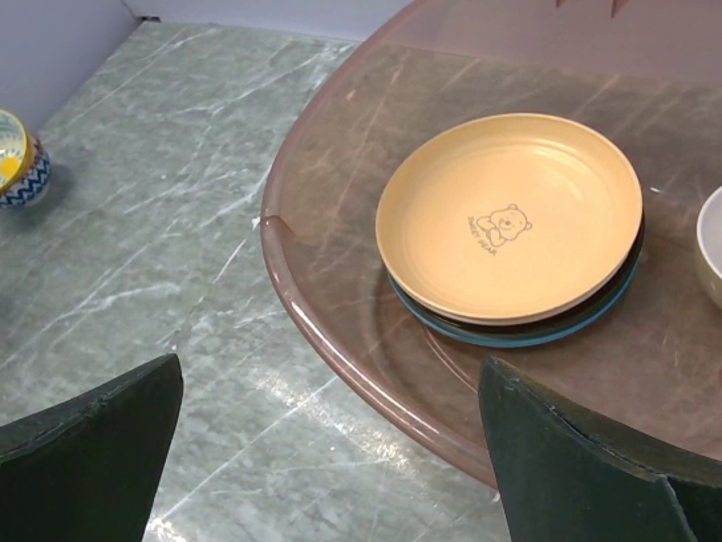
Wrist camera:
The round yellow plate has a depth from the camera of 42.6 cm.
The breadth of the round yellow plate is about 19.7 cm.
